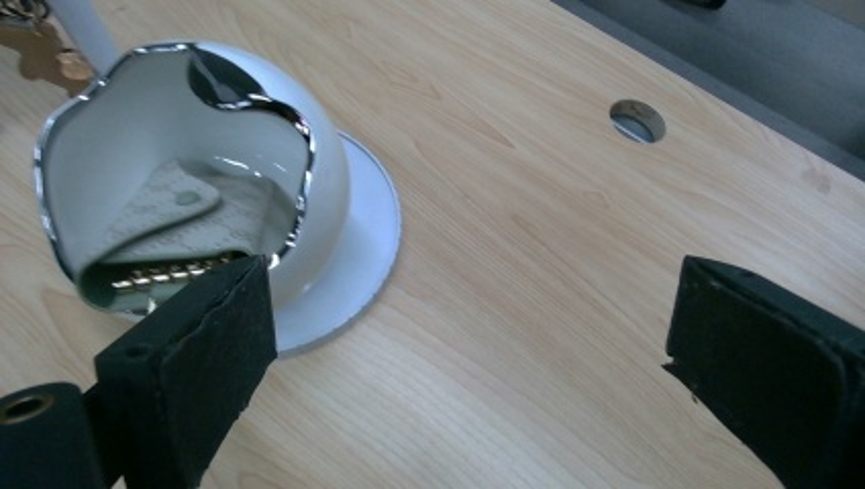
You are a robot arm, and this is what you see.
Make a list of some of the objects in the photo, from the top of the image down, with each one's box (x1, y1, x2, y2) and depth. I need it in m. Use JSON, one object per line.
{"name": "brown keychain", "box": [0, 0, 94, 96], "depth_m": 0.256}
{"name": "white ceramic cup", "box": [35, 41, 349, 304], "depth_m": 0.176}
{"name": "white saucer", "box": [273, 132, 402, 357], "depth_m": 0.267}
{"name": "gray wallet", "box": [75, 161, 292, 312], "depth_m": 0.185}

